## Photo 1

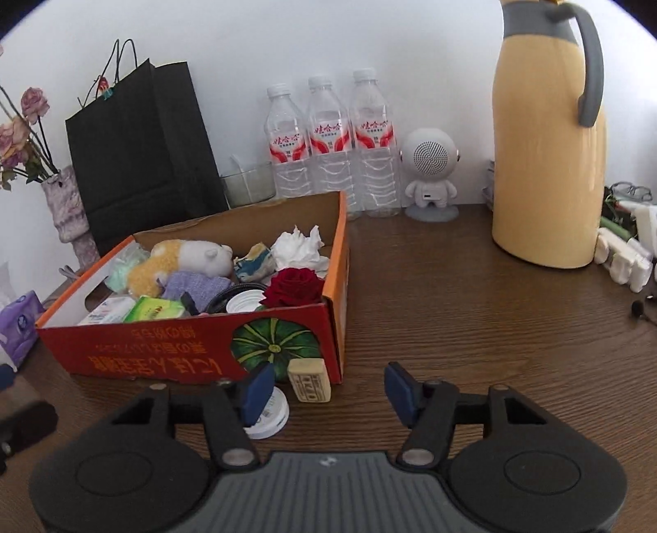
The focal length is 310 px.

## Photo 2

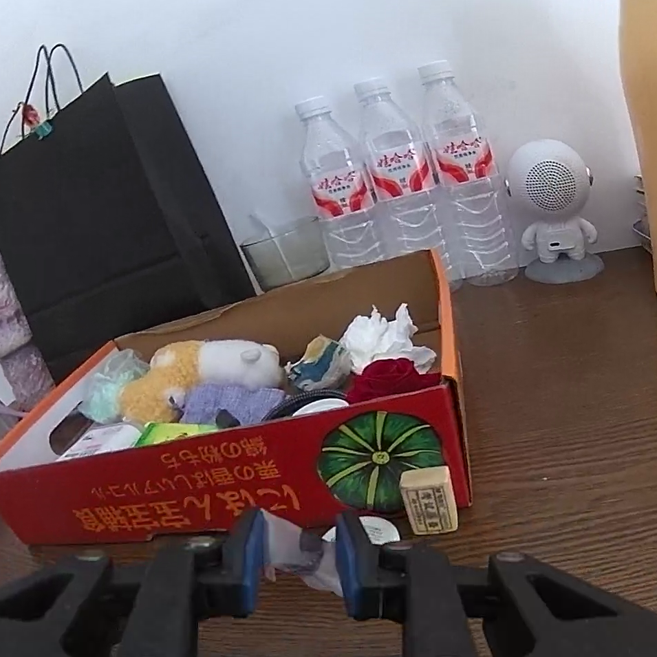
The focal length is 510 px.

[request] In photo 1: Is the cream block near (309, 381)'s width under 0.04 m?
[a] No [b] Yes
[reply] b
